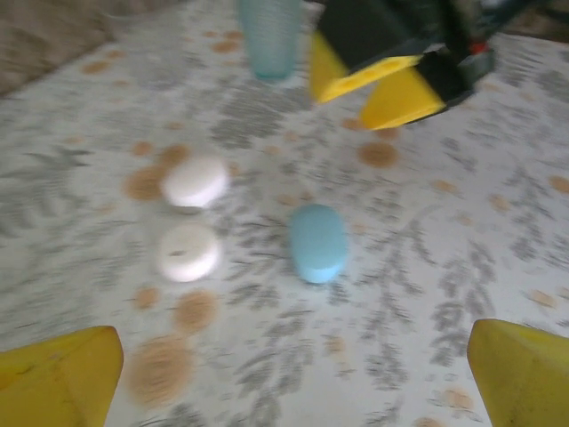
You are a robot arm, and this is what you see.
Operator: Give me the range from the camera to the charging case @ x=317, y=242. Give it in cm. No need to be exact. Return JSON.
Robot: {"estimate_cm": 24}
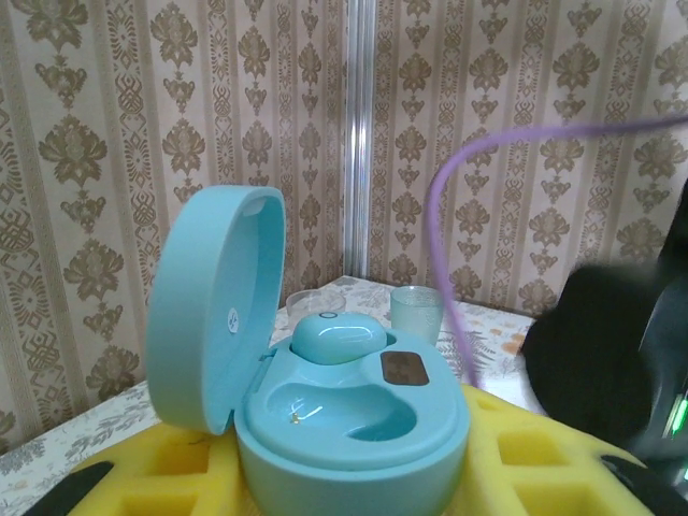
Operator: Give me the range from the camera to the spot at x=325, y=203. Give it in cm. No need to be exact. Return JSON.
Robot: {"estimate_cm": 87}
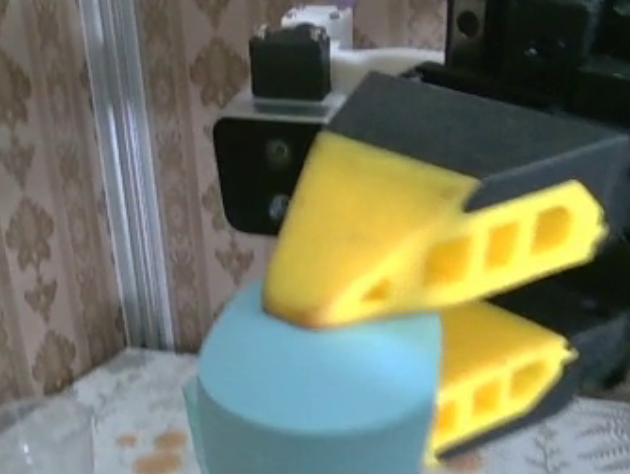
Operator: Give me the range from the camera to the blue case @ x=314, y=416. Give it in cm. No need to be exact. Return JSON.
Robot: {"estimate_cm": 11}
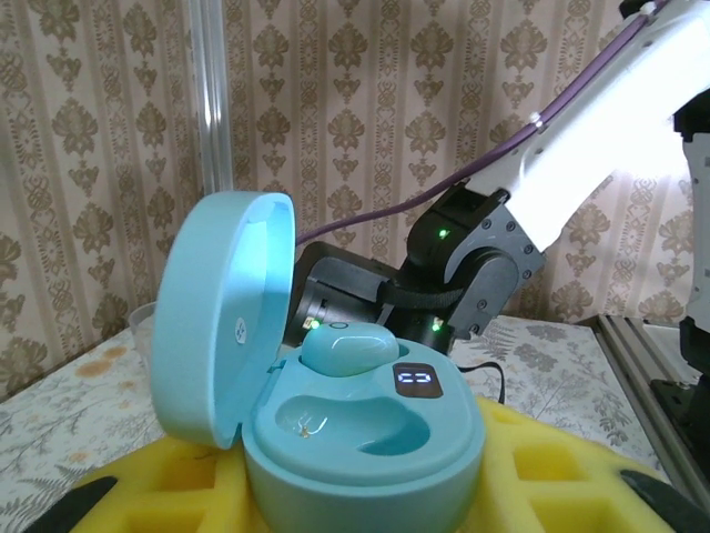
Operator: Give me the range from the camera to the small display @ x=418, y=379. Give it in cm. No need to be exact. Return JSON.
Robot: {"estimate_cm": 8}
